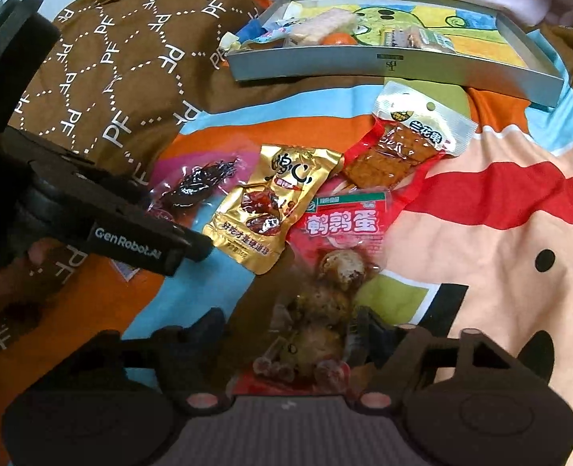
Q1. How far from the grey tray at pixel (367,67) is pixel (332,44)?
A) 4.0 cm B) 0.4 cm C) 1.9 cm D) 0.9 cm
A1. A) 4.0 cm

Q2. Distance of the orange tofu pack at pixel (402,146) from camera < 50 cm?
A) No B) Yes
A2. B) Yes

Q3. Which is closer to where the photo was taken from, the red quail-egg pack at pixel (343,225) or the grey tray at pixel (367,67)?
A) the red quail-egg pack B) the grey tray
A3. A) the red quail-egg pack

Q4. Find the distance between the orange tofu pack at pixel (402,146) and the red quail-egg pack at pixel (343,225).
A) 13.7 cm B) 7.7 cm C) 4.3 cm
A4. B) 7.7 cm

